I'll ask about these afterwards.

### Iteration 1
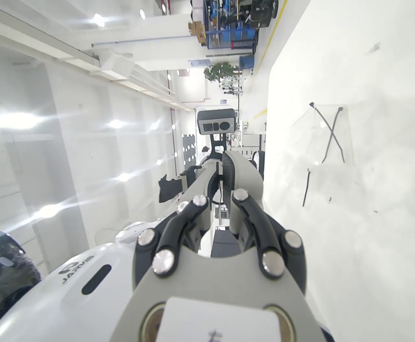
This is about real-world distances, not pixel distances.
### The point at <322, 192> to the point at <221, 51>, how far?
6.01 m

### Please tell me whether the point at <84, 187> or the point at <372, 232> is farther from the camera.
the point at <84, 187>


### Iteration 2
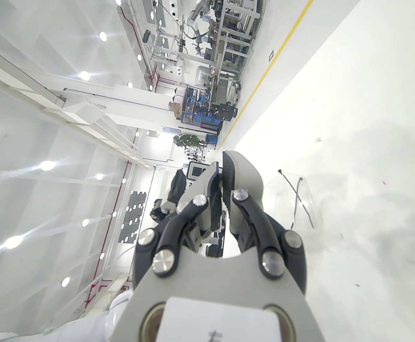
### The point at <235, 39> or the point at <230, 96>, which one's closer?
the point at <235, 39>

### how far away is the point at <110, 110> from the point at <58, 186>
4.07 m


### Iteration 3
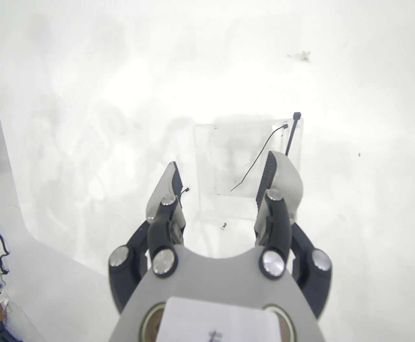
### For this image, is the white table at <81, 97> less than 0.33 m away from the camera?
yes

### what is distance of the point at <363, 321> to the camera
0.17 m

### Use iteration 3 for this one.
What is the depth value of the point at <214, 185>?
0.19 m

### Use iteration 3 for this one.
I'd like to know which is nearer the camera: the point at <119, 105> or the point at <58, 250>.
the point at <119, 105>

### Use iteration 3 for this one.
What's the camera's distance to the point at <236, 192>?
0.18 m

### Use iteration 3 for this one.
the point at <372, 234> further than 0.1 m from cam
yes

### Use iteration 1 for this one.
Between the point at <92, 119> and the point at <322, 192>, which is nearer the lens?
the point at <322, 192>

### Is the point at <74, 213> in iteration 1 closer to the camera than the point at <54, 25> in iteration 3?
no

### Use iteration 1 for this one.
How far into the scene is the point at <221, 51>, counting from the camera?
4.93 m

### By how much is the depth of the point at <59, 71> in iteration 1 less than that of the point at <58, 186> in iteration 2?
1.01 m

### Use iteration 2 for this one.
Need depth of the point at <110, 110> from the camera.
5.46 m

